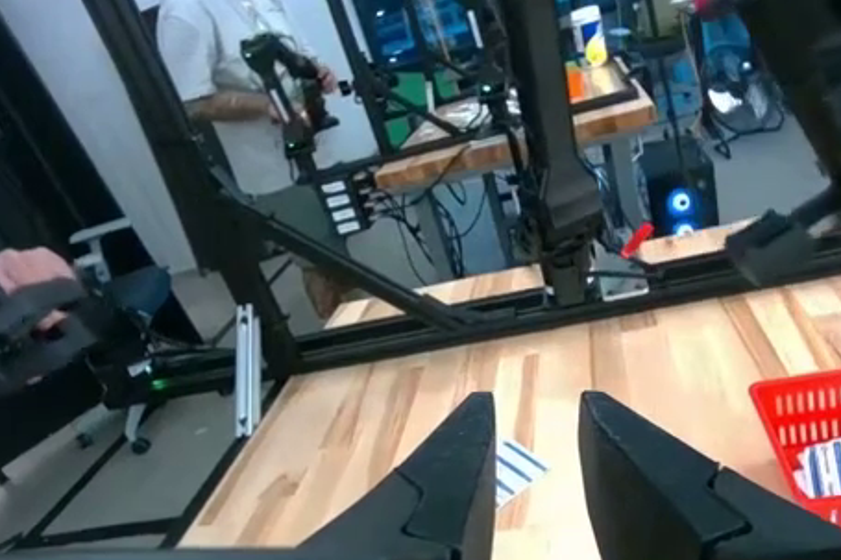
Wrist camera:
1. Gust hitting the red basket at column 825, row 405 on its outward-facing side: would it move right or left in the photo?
Left.
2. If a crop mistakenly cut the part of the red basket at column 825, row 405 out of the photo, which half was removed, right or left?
Right.
